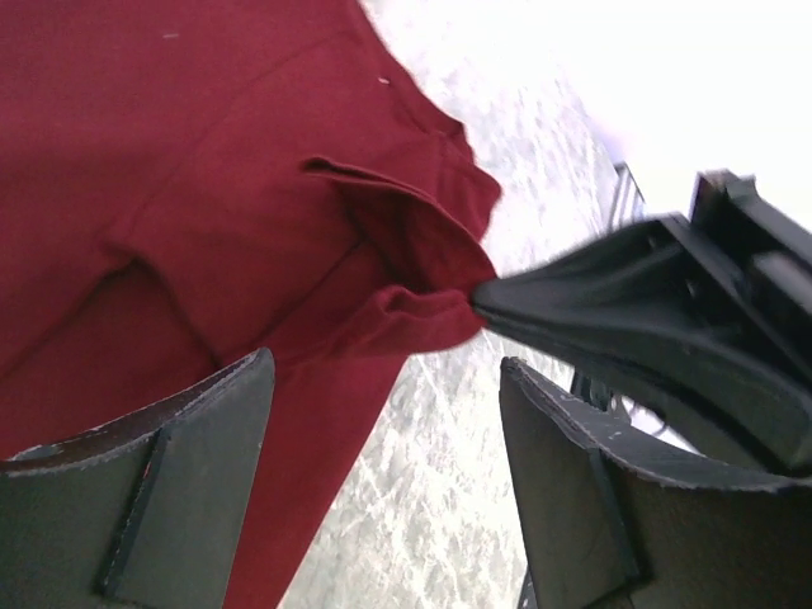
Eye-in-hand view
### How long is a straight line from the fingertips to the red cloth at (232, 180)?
14.6cm

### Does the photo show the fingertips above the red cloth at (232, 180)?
no

